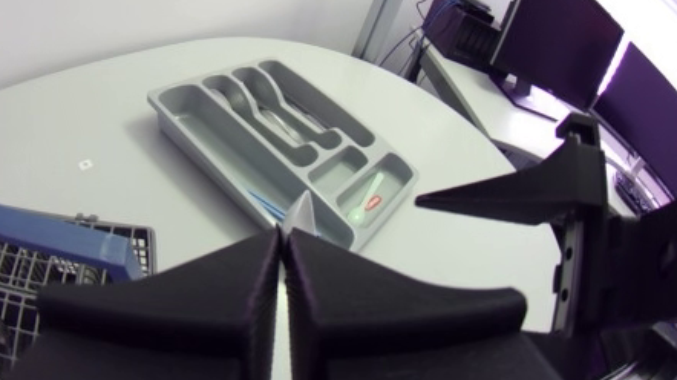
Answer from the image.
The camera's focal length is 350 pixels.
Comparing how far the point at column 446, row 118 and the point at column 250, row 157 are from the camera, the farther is the point at column 446, row 118.
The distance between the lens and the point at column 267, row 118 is twenty-two inches.
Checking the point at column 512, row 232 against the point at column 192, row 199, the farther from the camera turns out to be the point at column 512, row 232.
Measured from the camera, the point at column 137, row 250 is nine inches away.
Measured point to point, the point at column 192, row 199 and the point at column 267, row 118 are eight inches apart.
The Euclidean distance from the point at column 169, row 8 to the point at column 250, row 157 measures sixteen inches.
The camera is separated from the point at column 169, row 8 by twenty-three inches.
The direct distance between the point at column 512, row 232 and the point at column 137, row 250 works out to twenty-five inches.
